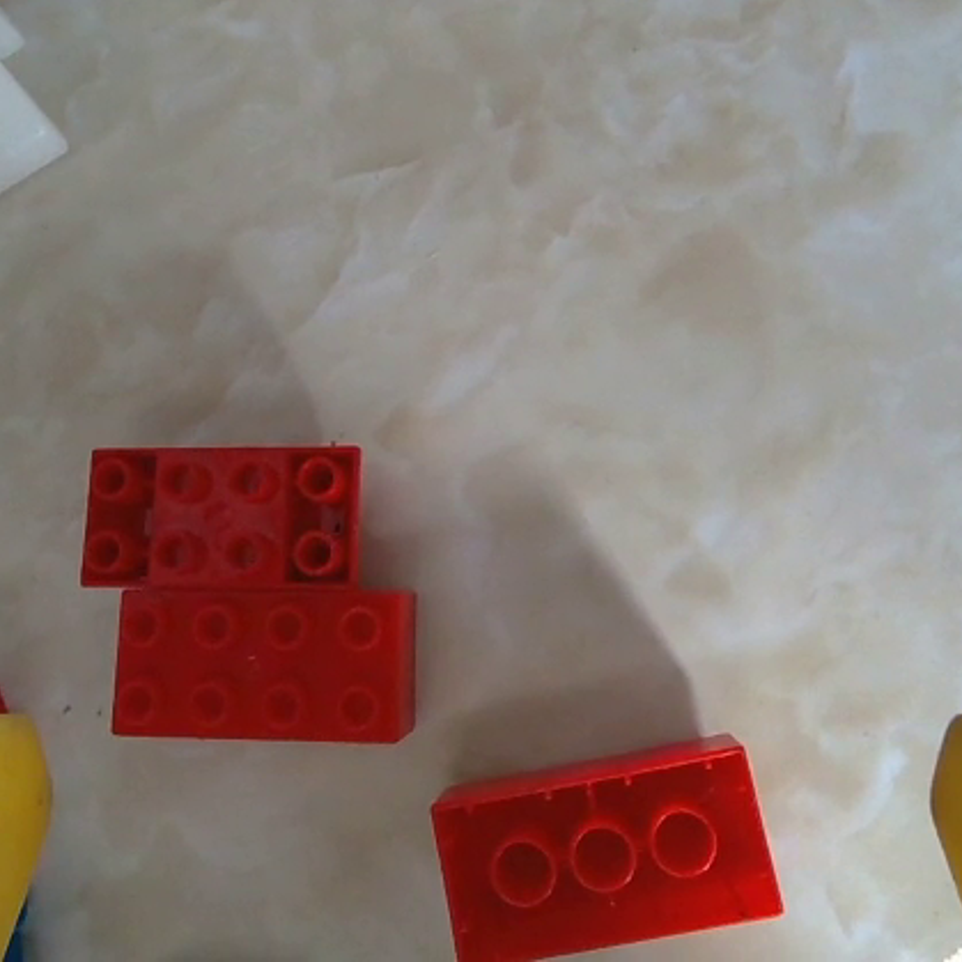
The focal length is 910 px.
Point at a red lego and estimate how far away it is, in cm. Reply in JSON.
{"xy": [586, 857], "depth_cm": 17.9}
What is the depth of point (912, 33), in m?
0.23
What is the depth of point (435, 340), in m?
0.22
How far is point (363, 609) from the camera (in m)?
0.19
